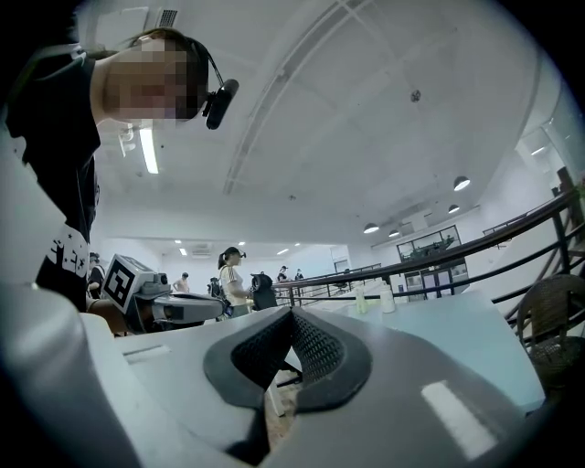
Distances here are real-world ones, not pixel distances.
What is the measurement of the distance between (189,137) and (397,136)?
4.553 meters

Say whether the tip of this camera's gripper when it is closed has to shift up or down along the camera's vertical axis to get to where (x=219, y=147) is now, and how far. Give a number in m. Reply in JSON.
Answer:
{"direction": "up", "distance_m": 1.823}

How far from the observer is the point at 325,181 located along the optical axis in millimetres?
3980

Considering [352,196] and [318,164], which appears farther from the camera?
[352,196]

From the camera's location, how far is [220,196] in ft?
11.593

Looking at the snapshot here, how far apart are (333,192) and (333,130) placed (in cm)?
232.8

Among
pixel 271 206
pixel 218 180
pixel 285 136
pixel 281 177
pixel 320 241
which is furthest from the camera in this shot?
pixel 320 241

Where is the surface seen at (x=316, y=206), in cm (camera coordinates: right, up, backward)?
(93.8, 121.2, -526.1)

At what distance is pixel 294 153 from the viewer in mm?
2880

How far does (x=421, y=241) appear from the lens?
537.5 cm

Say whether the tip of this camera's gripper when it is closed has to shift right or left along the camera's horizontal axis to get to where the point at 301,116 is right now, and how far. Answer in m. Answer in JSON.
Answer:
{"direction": "right", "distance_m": 0.164}

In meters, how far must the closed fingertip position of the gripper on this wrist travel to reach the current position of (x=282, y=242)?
4.302

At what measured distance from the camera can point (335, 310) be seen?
0.943 m

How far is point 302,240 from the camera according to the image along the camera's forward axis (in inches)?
185.66

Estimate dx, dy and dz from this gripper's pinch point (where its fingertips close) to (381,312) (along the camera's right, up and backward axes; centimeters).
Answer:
(57.6, -42.7, -62.6)

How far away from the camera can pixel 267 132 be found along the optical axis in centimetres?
229.6

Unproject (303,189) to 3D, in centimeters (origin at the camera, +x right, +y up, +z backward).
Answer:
(36.1, 151.9, -426.7)

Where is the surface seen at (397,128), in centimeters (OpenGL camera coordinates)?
(242.6, 252.9, -225.0)

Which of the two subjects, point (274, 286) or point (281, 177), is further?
point (281, 177)

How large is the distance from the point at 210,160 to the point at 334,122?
105.08 inches

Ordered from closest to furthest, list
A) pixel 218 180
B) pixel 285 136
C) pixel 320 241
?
pixel 285 136 → pixel 218 180 → pixel 320 241

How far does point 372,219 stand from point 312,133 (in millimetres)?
5582

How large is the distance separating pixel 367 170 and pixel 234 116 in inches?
146.27

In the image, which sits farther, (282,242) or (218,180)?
(282,242)

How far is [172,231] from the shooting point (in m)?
2.782

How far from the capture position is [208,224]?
3.289 m

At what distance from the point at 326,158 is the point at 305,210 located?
210.8 cm
